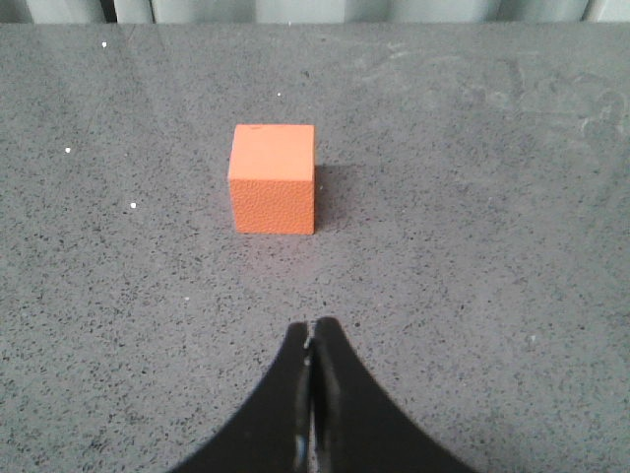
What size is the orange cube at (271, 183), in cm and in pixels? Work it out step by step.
Real size ≈ 8.2 cm
Opposite edges: (271, 124), (271, 233)
Apparent size = 233 − 124 = 109 px
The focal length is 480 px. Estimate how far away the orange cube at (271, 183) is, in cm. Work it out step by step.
Depth = focal length × real size ÷ apparent size = 480 × 8.2 ÷ 109 = 36.1 cm
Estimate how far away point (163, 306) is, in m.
0.331
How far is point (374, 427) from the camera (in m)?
0.072
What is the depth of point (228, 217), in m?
0.385
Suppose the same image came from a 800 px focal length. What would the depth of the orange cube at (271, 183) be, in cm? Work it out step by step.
Depth = focal length × real size ÷ apparent size = 800 × 8.2 ÷ 109 = 60.2 cm
